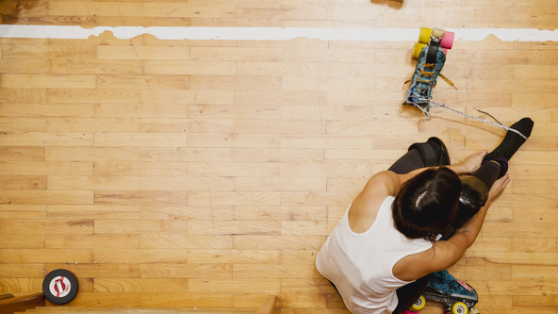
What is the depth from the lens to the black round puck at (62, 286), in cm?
224.4
